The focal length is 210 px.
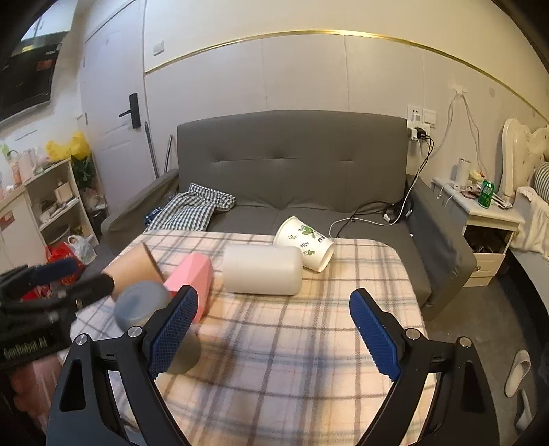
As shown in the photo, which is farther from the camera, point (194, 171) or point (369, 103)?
point (194, 171)

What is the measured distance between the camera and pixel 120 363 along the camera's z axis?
48 millimetres

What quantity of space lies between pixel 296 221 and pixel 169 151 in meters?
1.134

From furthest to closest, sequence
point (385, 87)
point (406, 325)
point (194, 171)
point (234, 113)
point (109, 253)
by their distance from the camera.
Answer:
1. point (109, 253)
2. point (194, 171)
3. point (234, 113)
4. point (385, 87)
5. point (406, 325)

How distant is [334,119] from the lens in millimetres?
784

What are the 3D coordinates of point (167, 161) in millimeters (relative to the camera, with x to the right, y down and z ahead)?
(-659, -425, 1141)

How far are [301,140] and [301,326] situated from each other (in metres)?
0.800

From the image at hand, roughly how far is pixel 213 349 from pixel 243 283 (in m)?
0.096

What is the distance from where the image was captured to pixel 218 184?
1.029 metres

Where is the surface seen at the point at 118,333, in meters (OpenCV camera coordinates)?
(-0.234, 0.154, 0.226)

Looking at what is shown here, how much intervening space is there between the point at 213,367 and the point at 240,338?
5.2cm

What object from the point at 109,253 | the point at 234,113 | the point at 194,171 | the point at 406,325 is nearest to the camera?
the point at 406,325

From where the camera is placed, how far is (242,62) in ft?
2.629

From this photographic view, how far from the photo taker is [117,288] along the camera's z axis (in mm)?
236

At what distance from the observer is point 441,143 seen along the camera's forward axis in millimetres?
769

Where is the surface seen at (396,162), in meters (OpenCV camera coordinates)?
(0.539, -0.297, 0.783)

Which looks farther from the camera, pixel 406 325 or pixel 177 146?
pixel 177 146

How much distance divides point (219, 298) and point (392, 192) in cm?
86.5

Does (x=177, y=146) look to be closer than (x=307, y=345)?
No

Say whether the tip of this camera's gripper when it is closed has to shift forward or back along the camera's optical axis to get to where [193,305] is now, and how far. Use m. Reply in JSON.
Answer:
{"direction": "back", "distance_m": 0.024}

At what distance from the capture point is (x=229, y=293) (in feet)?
1.003

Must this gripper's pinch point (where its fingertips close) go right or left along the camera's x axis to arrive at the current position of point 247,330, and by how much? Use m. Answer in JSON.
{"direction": "left", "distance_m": 0.034}

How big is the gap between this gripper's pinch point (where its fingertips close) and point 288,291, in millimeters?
153

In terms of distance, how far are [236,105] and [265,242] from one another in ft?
2.818

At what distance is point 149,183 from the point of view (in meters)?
1.328

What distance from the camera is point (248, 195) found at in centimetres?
101.3

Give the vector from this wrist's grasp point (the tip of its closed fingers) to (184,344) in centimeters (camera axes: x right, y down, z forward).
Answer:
(-9.6, 8.4, 5.7)
